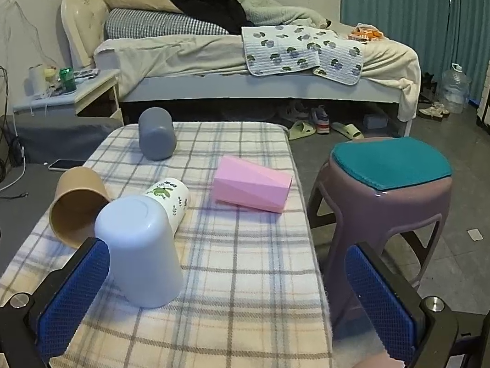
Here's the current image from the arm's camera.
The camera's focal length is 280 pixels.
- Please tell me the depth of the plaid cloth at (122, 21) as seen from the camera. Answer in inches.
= 62.1
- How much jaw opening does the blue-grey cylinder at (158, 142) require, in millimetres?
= 64
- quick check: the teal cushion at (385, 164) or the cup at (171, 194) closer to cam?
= cup
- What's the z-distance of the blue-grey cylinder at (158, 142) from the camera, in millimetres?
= 492
